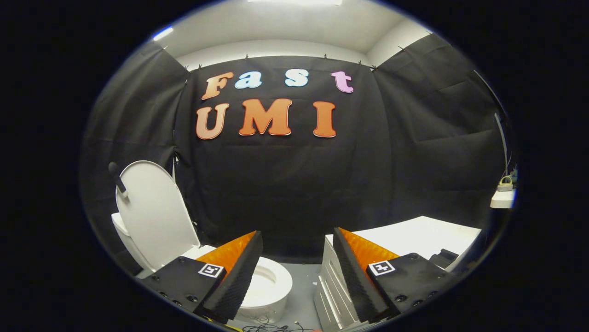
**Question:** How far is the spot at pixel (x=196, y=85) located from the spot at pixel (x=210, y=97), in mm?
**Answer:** Roughly 358 millimeters in a straight line.

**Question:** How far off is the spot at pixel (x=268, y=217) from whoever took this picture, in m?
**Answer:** Approximately 1.188 meters.

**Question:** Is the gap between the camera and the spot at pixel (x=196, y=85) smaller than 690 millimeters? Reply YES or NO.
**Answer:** NO.

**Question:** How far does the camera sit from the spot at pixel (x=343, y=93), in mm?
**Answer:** The spot at pixel (x=343, y=93) sits about 1125 millimeters away.

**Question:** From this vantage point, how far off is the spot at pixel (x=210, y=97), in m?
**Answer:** Its depth is about 1.105 meters.

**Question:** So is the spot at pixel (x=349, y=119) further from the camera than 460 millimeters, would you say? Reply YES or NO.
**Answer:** YES.

